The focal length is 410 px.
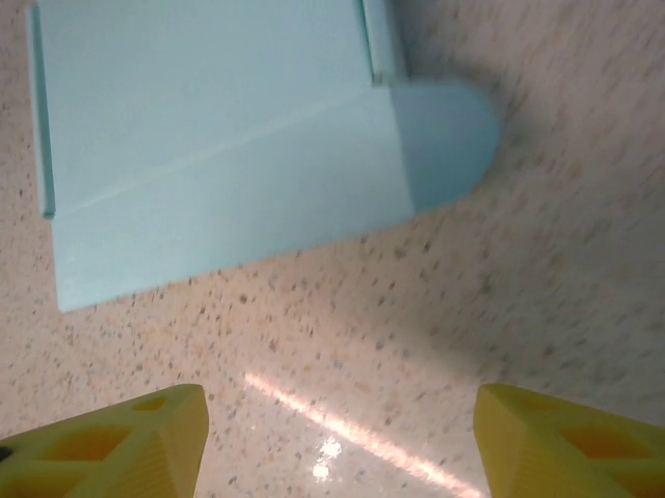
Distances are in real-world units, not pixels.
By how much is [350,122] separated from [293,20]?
0.04m

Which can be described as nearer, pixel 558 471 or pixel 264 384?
pixel 558 471

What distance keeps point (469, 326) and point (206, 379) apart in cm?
11.6

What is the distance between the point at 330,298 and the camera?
6.23 inches

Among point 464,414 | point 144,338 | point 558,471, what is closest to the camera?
point 558,471

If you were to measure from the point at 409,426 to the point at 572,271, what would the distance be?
75 millimetres

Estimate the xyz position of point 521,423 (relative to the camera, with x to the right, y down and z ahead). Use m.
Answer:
(0.033, 0.031, 0.072)

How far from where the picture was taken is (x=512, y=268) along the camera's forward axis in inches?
5.23

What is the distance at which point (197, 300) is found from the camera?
0.18m

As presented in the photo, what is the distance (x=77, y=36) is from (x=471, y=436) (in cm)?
21.7

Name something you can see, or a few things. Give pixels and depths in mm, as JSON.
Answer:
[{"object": "paper box", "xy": [217, 134], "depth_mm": 134}]

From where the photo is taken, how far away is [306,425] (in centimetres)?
15.9

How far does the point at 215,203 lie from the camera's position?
5.21 inches

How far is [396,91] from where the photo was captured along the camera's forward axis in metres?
0.11

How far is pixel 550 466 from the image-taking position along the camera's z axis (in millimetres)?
63

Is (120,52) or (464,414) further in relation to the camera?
(120,52)

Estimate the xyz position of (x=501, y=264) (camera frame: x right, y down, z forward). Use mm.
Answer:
(55, 4, 134)

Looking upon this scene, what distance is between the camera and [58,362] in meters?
0.22
